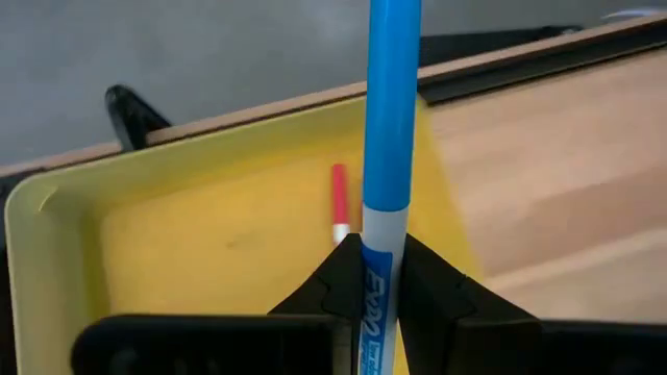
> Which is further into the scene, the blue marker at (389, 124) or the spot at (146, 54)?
spot at (146, 54)
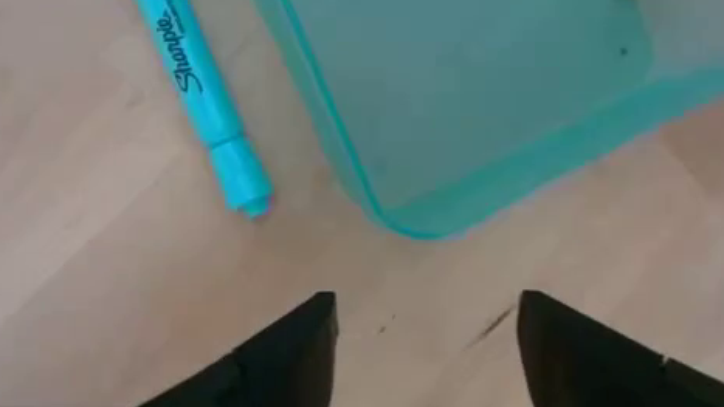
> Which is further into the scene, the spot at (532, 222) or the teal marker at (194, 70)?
spot at (532, 222)
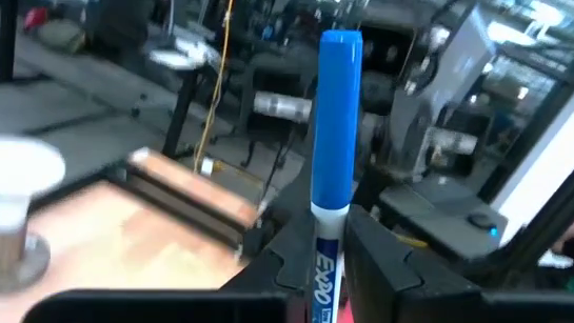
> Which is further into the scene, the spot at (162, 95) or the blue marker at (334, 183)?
spot at (162, 95)
